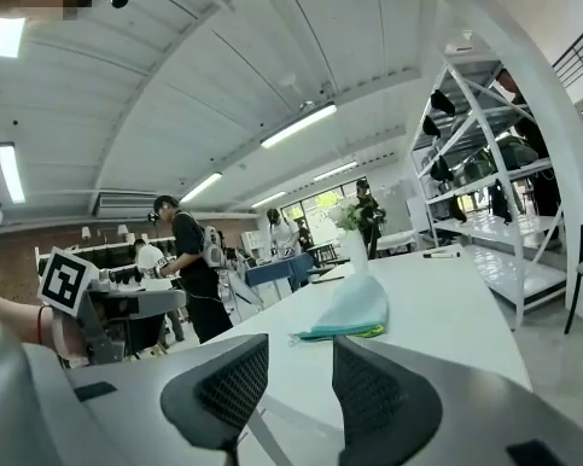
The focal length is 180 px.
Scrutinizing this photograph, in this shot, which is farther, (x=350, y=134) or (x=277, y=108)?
(x=350, y=134)

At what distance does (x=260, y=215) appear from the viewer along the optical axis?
16.813 ft

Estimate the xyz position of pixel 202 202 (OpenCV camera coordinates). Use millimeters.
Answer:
(-2449, -864, 4767)

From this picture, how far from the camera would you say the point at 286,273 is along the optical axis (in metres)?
2.331

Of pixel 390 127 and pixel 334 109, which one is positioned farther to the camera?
pixel 390 127

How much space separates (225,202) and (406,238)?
4.626 m

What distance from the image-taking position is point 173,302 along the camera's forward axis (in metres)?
0.201

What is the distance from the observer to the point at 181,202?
359.9cm

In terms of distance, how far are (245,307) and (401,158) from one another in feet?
18.804

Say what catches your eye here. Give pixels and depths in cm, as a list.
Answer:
- pouch (349,308): 33.2 cm

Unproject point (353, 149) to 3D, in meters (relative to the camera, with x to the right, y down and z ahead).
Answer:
(1.450, -2.026, 4.069)

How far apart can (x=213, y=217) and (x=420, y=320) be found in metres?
5.249

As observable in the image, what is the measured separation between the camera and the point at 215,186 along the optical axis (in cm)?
426.4

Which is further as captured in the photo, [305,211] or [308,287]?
[305,211]

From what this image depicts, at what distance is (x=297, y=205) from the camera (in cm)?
517.9

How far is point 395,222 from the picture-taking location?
5021 millimetres

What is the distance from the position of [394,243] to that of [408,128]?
2.998 meters

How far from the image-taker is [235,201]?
5.165 metres
